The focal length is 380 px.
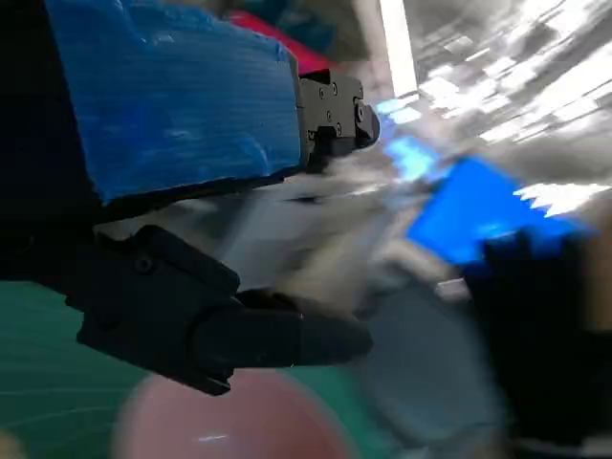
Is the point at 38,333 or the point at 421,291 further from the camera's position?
the point at 421,291

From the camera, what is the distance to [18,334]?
1.160ft

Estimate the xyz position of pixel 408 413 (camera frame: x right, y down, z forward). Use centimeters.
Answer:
(31.2, 54.5, 111.7)

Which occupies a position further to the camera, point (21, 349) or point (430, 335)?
point (430, 335)

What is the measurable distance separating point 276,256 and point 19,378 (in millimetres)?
1620

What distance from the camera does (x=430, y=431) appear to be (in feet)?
3.617

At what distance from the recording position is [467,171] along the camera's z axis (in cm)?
130.2

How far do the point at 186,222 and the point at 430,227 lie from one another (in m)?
0.858

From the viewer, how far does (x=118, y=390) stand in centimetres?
36.5

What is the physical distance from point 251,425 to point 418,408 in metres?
0.907

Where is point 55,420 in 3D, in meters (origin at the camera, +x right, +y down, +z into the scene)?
(-0.206, 0.156, 0.308)

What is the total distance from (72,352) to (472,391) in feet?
3.373

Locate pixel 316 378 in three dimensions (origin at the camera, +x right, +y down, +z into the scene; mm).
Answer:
(18, 230, 588)

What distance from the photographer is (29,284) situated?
0.413 meters

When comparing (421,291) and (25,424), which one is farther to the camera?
(421,291)

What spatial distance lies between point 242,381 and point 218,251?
3.912 ft

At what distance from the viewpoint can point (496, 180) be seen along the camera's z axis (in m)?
1.315

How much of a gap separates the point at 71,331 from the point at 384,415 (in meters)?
1.003

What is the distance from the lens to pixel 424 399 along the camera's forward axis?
1.098 metres

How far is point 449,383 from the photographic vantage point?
1.069 m

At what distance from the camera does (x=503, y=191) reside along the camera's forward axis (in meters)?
1.321
